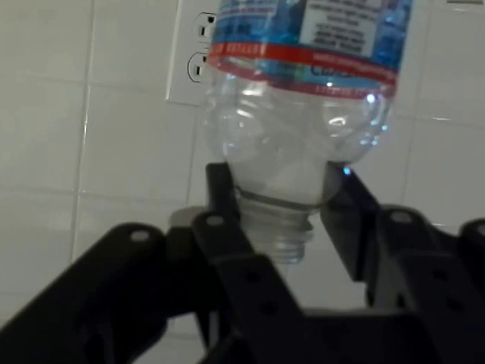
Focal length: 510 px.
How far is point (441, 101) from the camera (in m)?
0.512
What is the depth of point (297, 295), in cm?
52.8
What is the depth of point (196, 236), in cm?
12.0
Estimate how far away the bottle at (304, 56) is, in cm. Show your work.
Actual span ≈ 5.3 cm
Edge pixels: (215, 36), (396, 77)
Apparent span = √((396 − 215)² + (77 − 36)²) = 186 px
Depth = focal length × actual span / apparent span = 510 × 5.3 / 186 = 14.5 cm
